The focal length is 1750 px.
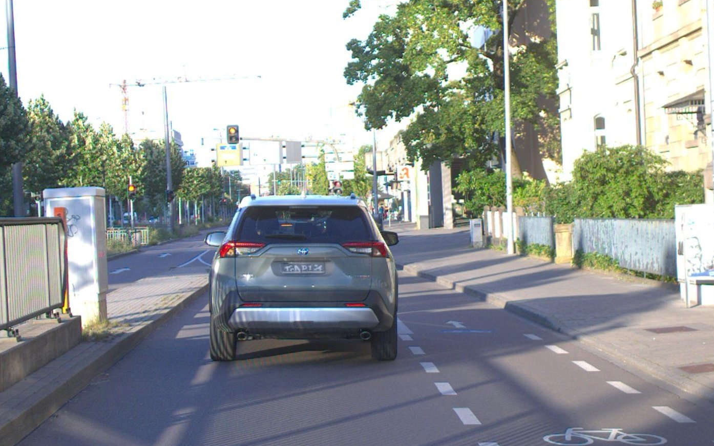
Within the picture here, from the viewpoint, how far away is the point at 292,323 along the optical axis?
16.1m

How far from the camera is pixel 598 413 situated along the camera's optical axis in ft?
44.4

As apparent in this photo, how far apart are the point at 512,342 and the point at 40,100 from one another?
37.5 m

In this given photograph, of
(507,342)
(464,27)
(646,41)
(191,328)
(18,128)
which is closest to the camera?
(507,342)

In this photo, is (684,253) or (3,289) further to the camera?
(684,253)

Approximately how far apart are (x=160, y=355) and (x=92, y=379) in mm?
4221

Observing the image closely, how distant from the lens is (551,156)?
69838mm

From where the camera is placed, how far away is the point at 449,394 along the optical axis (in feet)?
49.5

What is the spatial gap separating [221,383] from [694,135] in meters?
30.9

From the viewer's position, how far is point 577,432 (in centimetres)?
1245

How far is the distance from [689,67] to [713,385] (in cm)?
3111

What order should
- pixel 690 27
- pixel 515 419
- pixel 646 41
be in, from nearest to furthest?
1. pixel 515 419
2. pixel 690 27
3. pixel 646 41

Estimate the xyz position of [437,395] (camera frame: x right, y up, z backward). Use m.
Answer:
(0.68, -1.46, -14.98)

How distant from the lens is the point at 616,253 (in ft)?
115

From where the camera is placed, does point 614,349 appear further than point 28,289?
Yes

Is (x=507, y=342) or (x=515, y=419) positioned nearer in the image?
(x=515, y=419)

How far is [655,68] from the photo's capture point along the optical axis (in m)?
49.7

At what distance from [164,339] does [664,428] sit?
33.0ft

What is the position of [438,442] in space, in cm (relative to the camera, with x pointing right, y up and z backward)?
(55, -148, -1194)

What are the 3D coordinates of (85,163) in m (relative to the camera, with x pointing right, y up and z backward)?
(-10.26, 2.25, -66.05)

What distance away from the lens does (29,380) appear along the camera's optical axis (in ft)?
44.9

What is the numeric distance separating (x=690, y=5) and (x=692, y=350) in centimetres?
2805

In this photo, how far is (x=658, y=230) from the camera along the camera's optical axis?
3028 cm
